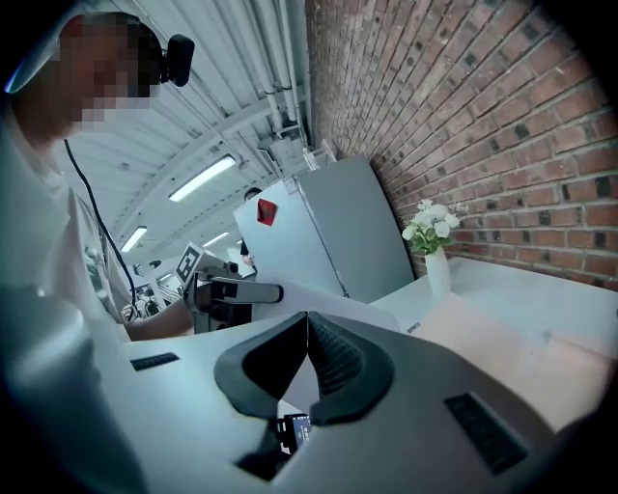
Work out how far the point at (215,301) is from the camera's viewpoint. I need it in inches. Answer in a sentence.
From the viewpoint of this photo, the point at (215,301) is 7.5 inches away.
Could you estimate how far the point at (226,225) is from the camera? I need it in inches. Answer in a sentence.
The z-distance from the camera to the point at (226,225) is 140.4 inches.
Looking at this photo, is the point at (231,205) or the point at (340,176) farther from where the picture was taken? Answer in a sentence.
Of the point at (231,205) and the point at (340,176), the camera is farther from the point at (231,205).
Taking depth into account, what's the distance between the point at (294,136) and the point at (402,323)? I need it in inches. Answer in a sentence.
In the real scene, the point at (294,136) and the point at (402,323) are separated by 102.4 inches, point to point.
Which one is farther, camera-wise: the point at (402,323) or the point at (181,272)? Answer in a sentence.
Of the point at (402,323) and the point at (181,272), the camera is farther from the point at (402,323).
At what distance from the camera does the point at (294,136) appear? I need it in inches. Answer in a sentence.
The point at (294,136) appears at a camera distance of 79.3 inches.
